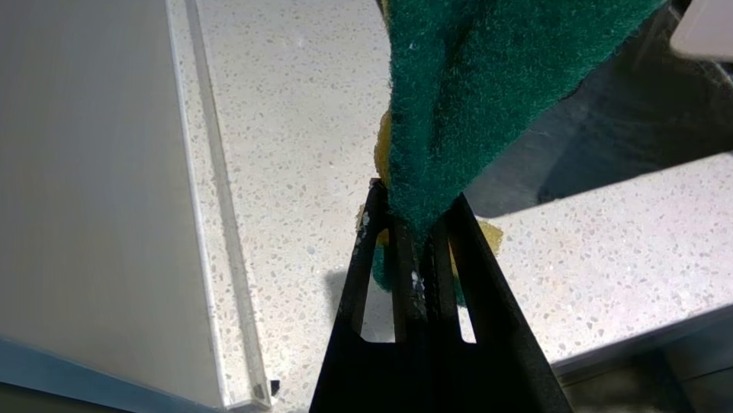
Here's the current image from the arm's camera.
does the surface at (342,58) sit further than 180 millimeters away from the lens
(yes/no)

yes

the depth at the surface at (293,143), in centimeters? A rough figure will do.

37 centimeters

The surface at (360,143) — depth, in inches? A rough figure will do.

15 inches

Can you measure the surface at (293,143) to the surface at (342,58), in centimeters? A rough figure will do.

9 centimeters

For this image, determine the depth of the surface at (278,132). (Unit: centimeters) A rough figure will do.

38 centimeters

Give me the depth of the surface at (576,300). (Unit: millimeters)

307 millimeters

